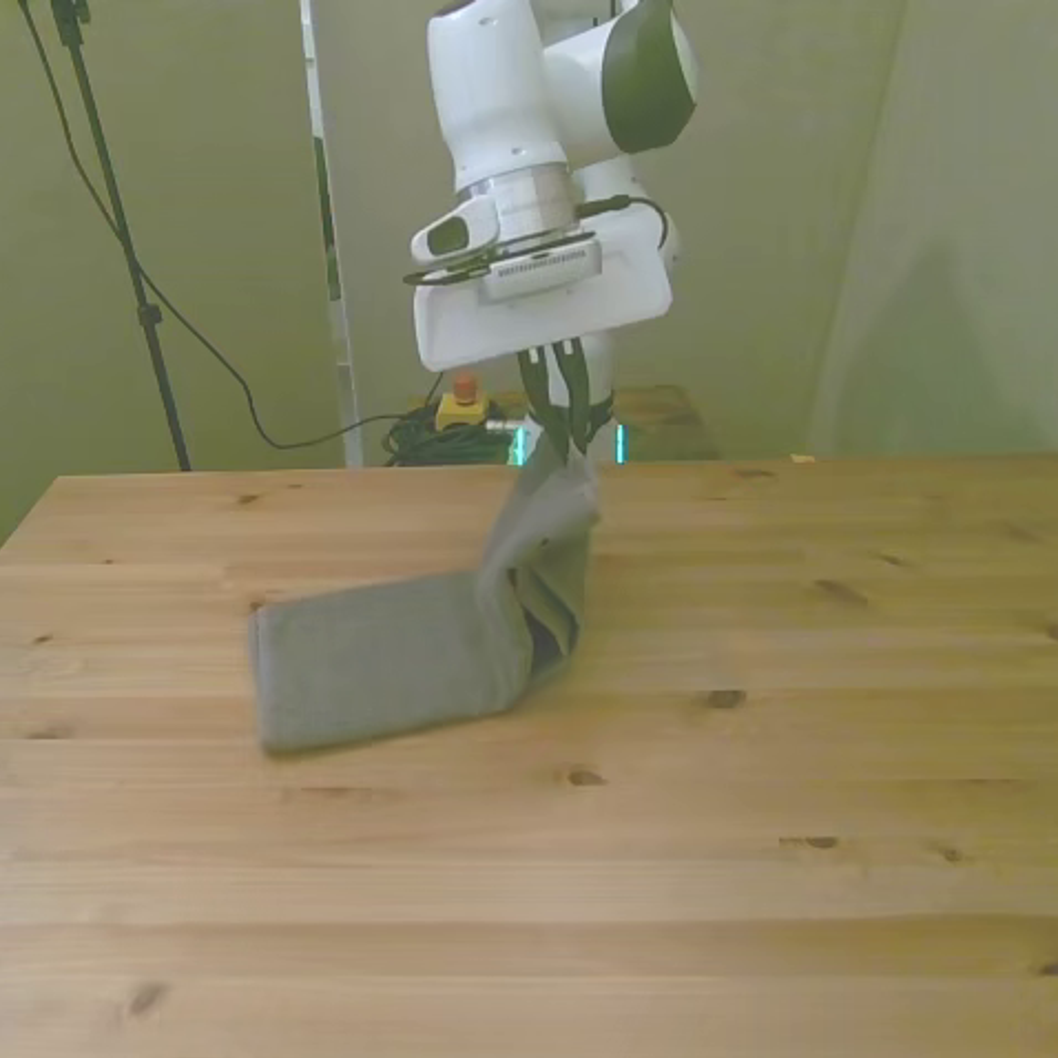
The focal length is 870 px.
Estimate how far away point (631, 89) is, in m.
0.645
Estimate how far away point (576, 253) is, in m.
0.660
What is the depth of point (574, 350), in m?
0.684
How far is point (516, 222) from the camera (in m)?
0.629
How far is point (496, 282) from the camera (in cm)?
66.6
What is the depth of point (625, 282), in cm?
66.5
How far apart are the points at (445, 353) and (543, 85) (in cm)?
19.9
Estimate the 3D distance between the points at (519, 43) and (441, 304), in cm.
18.4
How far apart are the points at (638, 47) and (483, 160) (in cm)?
14.3
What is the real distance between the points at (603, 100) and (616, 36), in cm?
4.5
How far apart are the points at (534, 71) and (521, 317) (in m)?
0.169
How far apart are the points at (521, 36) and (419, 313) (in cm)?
20.0
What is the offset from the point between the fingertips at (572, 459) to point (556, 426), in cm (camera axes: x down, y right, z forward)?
-2.5, -1.5, -1.8
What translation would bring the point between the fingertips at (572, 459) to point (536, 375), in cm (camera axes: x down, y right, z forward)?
-6.4, -3.2, -2.8
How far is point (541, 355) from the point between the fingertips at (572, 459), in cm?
9.0
